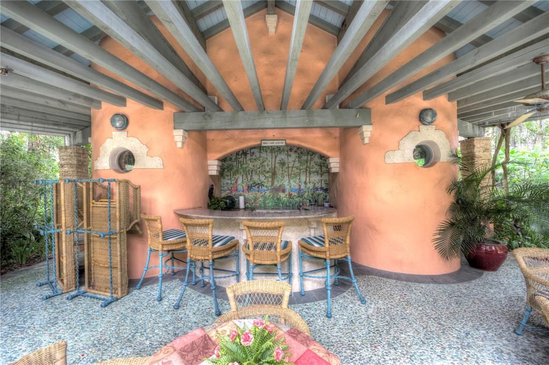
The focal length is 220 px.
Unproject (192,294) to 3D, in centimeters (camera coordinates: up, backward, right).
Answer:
(-159, -310, -116)

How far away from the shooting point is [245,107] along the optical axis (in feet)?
15.1

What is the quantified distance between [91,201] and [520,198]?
5.95m

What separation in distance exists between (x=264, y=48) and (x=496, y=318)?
5.60 meters

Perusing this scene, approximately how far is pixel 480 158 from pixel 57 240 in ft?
25.4

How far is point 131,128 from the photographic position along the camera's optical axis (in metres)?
3.64

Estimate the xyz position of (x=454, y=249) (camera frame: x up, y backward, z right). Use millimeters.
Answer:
(-1043, -3414, 2810)

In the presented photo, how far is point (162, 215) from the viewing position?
373 cm

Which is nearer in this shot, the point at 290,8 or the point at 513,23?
the point at 513,23

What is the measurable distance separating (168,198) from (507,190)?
5896 mm

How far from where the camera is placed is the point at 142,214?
309cm

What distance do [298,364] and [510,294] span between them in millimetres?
3742

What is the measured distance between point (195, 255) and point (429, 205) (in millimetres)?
3649

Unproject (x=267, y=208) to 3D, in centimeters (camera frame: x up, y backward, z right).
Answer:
(-62, -508, -17)

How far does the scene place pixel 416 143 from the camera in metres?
3.60

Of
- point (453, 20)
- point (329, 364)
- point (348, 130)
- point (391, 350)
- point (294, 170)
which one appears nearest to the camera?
point (329, 364)

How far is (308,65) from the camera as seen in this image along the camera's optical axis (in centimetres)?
453

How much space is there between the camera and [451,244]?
343 centimetres

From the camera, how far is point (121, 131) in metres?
3.63

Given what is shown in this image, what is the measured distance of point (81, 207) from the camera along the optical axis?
141 inches

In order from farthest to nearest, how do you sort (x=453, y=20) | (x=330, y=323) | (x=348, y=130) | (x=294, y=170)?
(x=294, y=170) → (x=348, y=130) → (x=453, y=20) → (x=330, y=323)

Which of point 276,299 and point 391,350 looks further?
point 276,299

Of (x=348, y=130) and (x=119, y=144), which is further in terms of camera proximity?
(x=348, y=130)
